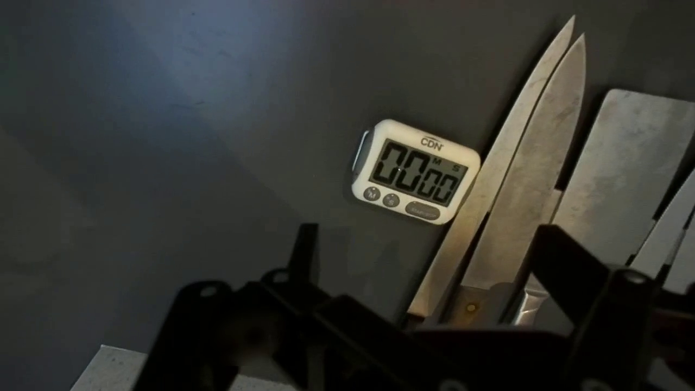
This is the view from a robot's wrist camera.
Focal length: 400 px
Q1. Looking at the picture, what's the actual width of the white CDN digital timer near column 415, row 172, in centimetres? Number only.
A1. 8.5

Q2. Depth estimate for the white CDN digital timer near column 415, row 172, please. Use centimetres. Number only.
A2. 28.0

